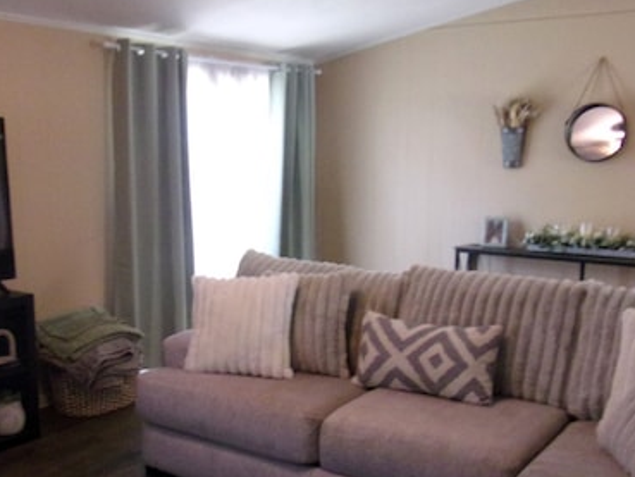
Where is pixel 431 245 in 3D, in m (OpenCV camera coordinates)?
(0.84, 0.05, 5.44)

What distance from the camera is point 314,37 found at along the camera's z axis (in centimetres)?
500

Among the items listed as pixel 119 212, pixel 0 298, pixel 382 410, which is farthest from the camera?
pixel 119 212

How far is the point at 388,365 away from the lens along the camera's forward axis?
2.75 metres

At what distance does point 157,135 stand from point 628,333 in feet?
9.20

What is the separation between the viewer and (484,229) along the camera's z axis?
519cm

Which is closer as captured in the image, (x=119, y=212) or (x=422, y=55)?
(x=119, y=212)

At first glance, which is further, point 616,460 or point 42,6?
point 42,6

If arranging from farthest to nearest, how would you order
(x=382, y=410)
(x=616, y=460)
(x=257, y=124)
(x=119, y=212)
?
(x=257, y=124) → (x=119, y=212) → (x=382, y=410) → (x=616, y=460)

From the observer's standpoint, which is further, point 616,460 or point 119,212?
point 119,212

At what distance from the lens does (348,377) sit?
2943 millimetres

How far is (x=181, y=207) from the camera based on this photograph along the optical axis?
436cm

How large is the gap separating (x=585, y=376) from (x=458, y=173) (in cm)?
290

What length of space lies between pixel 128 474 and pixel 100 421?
0.71 meters

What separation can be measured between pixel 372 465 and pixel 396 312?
777 millimetres

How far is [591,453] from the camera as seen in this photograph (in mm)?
2192

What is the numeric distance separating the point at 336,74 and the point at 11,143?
282cm

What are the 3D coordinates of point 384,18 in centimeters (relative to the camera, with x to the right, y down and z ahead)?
(43, -143, 484)

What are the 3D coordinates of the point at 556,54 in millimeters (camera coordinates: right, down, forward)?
(1548, -1191, 4881)

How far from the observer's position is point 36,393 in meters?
3.38

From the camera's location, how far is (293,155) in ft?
17.9

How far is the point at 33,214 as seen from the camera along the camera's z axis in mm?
3738

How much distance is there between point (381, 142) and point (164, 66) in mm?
1929
